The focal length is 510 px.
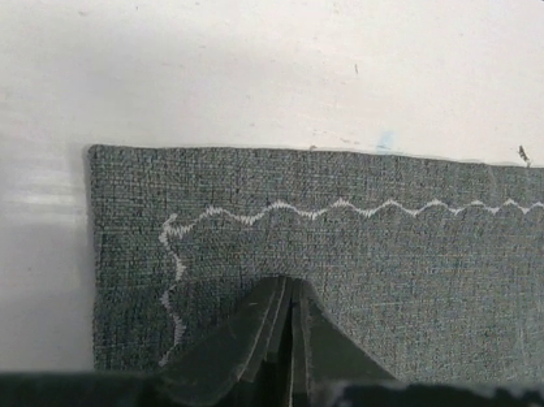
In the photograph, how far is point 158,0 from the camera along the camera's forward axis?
0.132m

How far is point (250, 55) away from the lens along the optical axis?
0.478ft

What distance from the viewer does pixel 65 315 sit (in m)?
0.123

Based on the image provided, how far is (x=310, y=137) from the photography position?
15.7 cm

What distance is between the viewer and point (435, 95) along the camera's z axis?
185mm

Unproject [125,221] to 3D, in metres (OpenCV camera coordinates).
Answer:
(-0.036, 0.005, 0.129)

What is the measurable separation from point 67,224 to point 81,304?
20 mm

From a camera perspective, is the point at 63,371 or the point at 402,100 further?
the point at 402,100

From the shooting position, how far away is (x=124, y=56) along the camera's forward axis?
12.8 cm

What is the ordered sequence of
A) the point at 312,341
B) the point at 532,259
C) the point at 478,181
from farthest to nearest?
the point at 532,259
the point at 478,181
the point at 312,341

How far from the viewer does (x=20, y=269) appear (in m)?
0.118

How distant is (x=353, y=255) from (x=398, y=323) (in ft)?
0.112

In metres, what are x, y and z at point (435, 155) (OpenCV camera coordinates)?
(0.061, -0.018, 0.186)

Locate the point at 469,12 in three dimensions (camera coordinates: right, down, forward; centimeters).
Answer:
(7.5, -7.3, 19.3)

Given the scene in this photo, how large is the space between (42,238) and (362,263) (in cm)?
9.7

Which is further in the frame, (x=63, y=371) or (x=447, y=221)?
(x=447, y=221)

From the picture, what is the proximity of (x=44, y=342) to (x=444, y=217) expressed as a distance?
0.457ft

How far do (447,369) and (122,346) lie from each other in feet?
0.419

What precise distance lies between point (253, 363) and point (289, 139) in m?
0.084

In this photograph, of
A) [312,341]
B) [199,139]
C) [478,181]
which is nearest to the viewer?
[312,341]

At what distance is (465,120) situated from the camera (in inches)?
7.63

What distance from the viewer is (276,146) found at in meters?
0.151

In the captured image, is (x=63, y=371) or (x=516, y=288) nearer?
(x=63, y=371)
